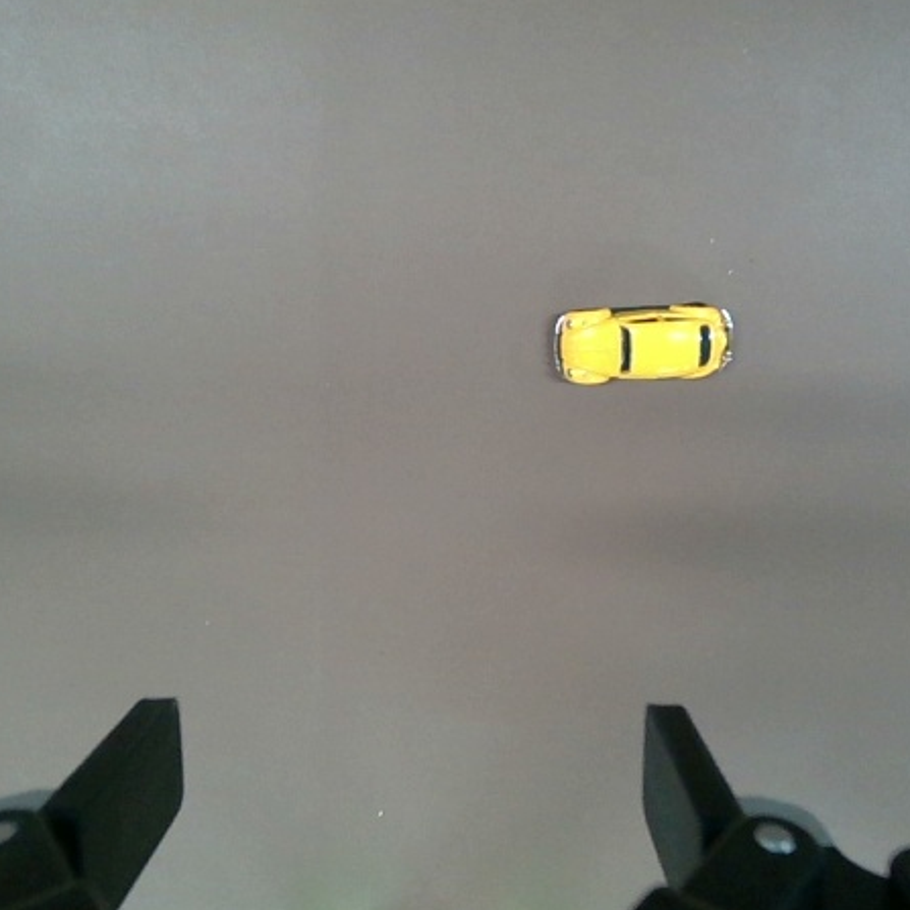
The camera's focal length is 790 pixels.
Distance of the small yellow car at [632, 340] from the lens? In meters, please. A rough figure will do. 0.49
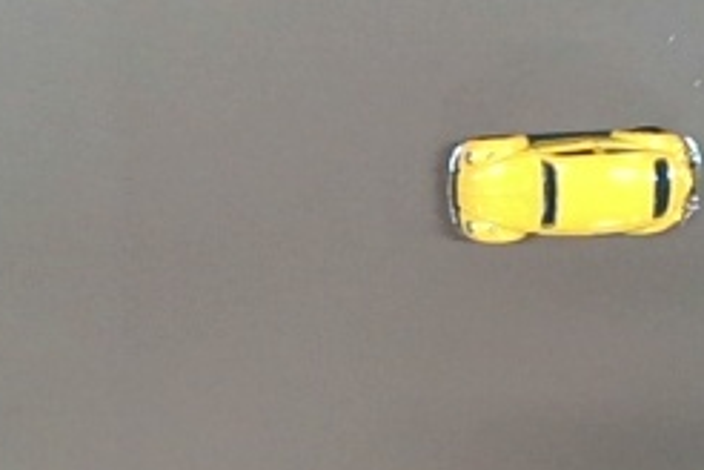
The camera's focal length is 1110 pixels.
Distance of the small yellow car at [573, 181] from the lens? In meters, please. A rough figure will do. 0.48
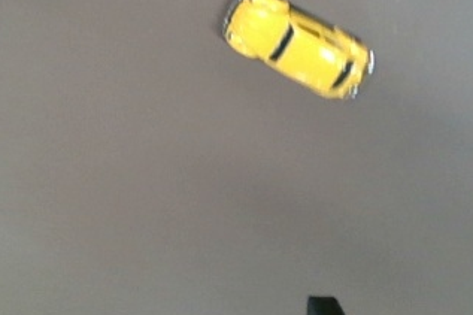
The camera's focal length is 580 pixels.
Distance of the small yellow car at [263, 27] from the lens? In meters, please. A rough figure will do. 0.41
